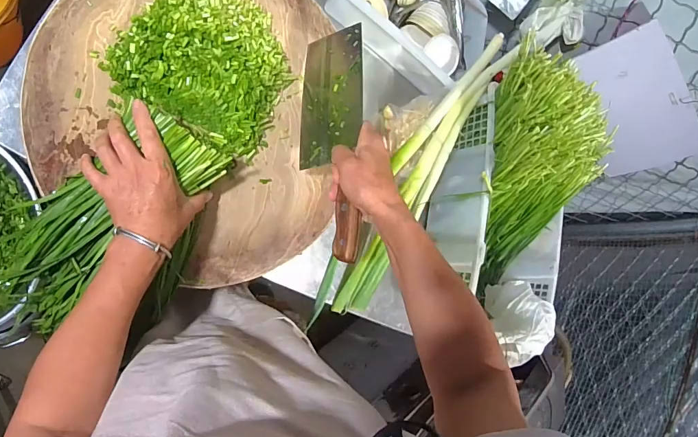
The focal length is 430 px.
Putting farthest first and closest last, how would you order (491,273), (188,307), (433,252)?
(491,273)
(188,307)
(433,252)

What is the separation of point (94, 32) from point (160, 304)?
341mm

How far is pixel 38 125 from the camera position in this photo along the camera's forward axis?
37.4 cm

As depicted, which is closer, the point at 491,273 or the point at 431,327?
the point at 431,327

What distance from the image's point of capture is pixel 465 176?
0.771 meters

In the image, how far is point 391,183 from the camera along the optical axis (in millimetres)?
465

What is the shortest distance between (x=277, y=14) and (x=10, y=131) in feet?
1.347

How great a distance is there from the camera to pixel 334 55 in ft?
1.804

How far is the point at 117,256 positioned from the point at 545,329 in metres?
0.823

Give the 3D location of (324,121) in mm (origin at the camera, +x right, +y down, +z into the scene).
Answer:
(-29, -124, 536)

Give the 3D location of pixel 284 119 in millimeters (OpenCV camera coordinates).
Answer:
(-86, -134, 562)

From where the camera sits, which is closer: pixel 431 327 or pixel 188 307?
pixel 431 327

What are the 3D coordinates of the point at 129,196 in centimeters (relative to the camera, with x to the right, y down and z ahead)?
(-21.5, -1.9, 37.8)

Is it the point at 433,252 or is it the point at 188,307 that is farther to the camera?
the point at 188,307

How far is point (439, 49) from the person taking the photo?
29.55 inches

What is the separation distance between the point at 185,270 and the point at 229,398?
27.1 cm

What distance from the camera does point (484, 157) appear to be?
73.2 centimetres

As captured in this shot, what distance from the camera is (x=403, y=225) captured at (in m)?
0.433

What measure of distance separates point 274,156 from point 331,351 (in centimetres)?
101.3

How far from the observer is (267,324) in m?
0.490

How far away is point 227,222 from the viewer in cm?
52.5

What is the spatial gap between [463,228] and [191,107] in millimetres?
513

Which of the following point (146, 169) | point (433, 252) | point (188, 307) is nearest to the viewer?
point (146, 169)
